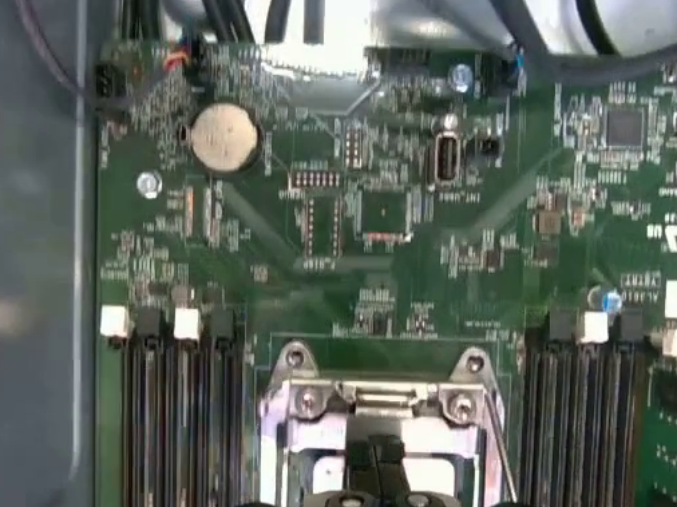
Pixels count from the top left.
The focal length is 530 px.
* **depth at pixel column 660, row 265:** 16.4 cm
* **pixel column 613, row 329 camera distance:** 15.1 cm
* **pixel column 495, row 137 ↔ pixel column 660, row 265 distance:** 6.6 cm
